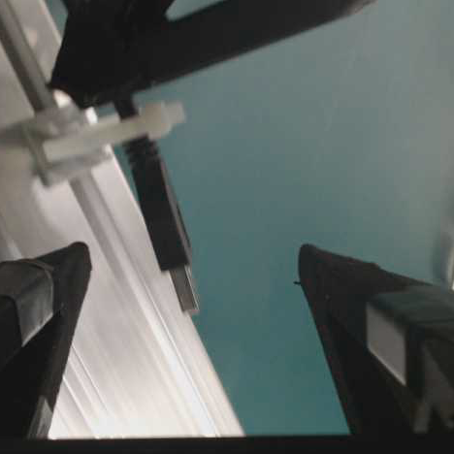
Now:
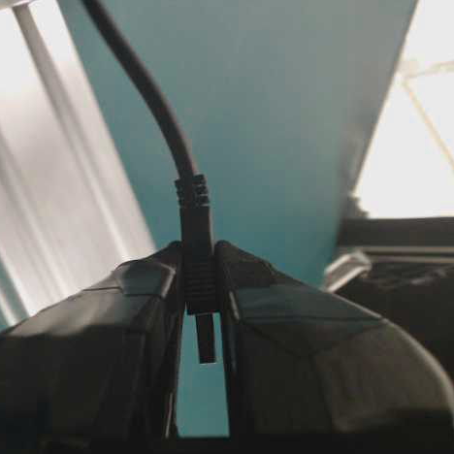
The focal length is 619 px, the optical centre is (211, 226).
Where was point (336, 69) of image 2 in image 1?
[426, 162]
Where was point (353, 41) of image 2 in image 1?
[444, 127]
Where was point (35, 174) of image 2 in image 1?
[103, 361]
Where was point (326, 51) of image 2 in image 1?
[415, 145]
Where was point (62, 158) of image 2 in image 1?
[133, 337]
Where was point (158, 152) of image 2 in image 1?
[237, 290]
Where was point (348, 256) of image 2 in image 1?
hidden
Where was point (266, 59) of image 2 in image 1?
[351, 165]
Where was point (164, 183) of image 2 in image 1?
[244, 324]
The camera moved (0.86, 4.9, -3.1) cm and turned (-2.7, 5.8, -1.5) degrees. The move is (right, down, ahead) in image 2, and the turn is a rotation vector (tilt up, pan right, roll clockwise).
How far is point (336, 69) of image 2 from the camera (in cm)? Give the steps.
Match in image 1: (426, 162)
Lens distortion: small
Corrected for the turn = (426, 162) rotated by (2.7, -5.8, 1.5) degrees = (361, 139)
Shift in y = 139 - 69 = 70 px
Pixels from centre = 139 - 226 = -87 px
Depth = (focal length × move down - pixels from centre × move ahead) / shift = (619 × 4.9 - (-87) × (-3.1)) / 70 = (3033.1 - 269.7) / 70 = 2763.4 / 70 = 39.5 cm
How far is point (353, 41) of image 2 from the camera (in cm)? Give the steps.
Match in image 1: (444, 127)
Lens distortion: small
Corrected for the turn = (444, 127) rotated by (2.7, -5.8, 1.5) degrees = (379, 106)
Shift in y = 106 - 41 = 65 px
Pixels from centre = 106 - 226 = -120 px
Depth = (focal length × move down - pixels from centre × move ahead) / shift = (619 × 4.9 - (-120) × (-3.1)) / 65 = (3033.1 - 372) / 65 = 2661.1 / 65 = 40.9 cm
